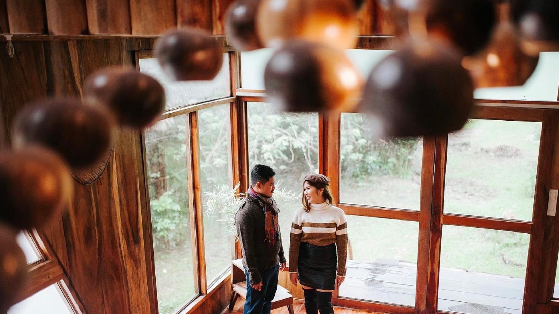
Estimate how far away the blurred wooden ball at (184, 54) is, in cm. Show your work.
Edge pixels: (154, 52), (223, 52)
Real span ≈ 12.5 cm
Span in pixels = 223 - 154 = 69 px
Focal length ≈ 510 px
Distance from the camera = focal length · real span / span in pixels = 510 · 12.5 / 69 = 92.4 cm
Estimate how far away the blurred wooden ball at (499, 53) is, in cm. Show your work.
Edge pixels: (475, 87), (519, 44)
Real span ≈ 10.6 cm
Span in pixels = √((519 - 475)² + (87 - 44)²) = 62 px
Distance from the camera = focal length · real span / span in pixels = 510 · 10.6 / 62 = 87.2 cm
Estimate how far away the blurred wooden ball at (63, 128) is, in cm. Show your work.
Edge pixels: (13, 133), (114, 133)
Real span ≈ 13.3 cm
Span in pixels = 114 - 13 = 101 px
Distance from the camera = focal length · real span / span in pixels = 510 · 13.3 / 101 = 67.2 cm
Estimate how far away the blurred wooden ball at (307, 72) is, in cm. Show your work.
Edge pixels: (264, 81), (362, 81)
Real span ≈ 12.0 cm
Span in pixels = 362 - 264 = 98 px
Distance from the camera = focal length · real span / span in pixels = 510 · 12.0 / 98 = 62.4 cm
